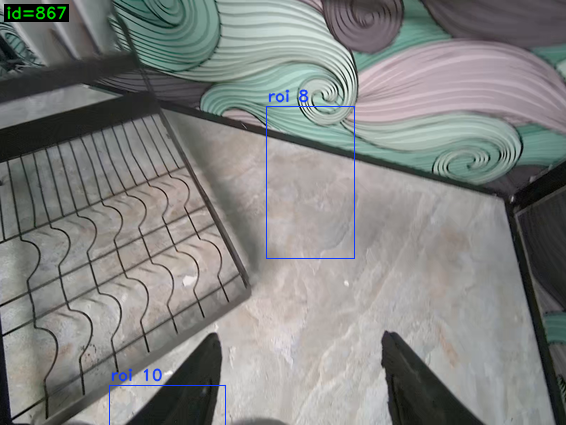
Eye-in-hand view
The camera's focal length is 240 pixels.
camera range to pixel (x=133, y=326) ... 34.0 centimeters.
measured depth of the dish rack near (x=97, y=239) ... 39.0 centimeters.
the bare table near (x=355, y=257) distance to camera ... 42.6 centimeters.
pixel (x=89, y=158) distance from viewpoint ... 45.9 centimeters.
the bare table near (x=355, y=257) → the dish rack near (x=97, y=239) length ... 42.4 centimeters.
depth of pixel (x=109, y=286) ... 36.1 centimeters.
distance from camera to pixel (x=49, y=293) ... 35.1 centimeters.
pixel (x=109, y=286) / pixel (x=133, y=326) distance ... 6.8 centimeters.
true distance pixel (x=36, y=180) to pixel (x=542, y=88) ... 82.6 centimeters.
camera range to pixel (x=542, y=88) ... 33.7 centimeters.
